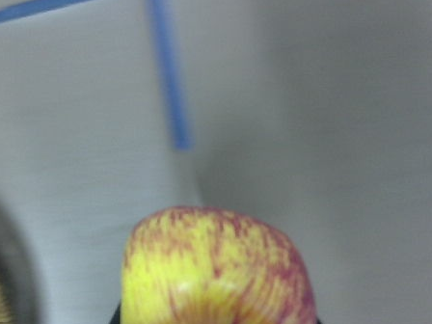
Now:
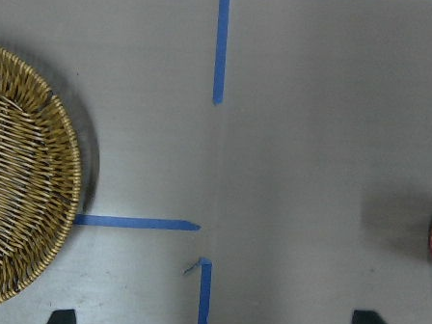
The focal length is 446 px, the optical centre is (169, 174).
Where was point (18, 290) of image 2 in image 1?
out of view
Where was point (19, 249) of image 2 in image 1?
out of view
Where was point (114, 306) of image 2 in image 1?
out of view
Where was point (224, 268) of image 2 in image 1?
out of view
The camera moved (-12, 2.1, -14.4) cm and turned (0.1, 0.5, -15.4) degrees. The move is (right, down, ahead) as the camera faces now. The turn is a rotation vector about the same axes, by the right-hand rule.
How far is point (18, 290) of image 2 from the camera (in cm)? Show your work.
Match in image 1: out of view, so can't triangulate
Depth ~ 39.4 cm
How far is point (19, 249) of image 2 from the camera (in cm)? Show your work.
Match in image 1: out of view, so can't triangulate
Depth ~ 42.5 cm
